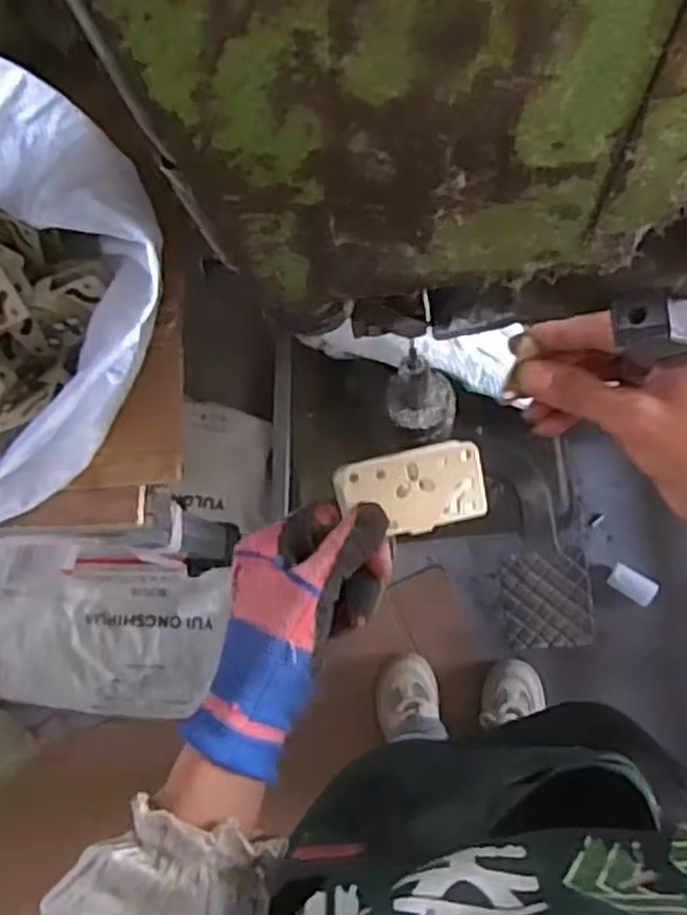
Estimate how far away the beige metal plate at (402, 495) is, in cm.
43.9
